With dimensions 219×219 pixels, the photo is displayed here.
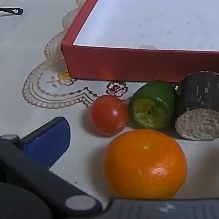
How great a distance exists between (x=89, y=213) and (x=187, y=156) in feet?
0.394

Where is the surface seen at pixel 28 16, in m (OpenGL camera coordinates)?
(-0.103, 0.110, -0.338)

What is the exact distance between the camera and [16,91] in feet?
0.789

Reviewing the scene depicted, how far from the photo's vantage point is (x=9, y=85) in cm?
24.8

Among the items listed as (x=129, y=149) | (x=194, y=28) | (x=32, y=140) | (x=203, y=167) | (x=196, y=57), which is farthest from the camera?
(x=194, y=28)

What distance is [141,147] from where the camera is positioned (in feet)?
0.479

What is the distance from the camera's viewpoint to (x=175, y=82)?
217 mm

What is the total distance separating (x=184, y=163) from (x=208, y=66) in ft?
0.270

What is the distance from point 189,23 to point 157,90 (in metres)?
0.128

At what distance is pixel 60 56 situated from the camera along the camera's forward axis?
0.876 feet

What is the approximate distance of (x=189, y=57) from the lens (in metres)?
0.193

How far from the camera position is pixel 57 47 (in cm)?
27.8

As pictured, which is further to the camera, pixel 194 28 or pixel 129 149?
pixel 194 28

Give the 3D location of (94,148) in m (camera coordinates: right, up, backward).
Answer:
(-0.010, -0.026, -0.190)

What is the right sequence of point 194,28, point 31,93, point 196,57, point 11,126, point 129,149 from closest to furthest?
point 129,149
point 196,57
point 11,126
point 31,93
point 194,28

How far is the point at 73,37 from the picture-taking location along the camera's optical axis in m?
0.235

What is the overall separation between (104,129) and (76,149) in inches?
0.93

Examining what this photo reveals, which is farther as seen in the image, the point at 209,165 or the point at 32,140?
the point at 209,165

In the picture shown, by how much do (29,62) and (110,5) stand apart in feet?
0.396

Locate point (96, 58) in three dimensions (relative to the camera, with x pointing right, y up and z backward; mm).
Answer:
(-10, 38, -217)

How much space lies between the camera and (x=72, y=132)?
0.201 metres

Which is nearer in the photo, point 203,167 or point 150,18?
point 203,167

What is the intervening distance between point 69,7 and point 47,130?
0.830 ft
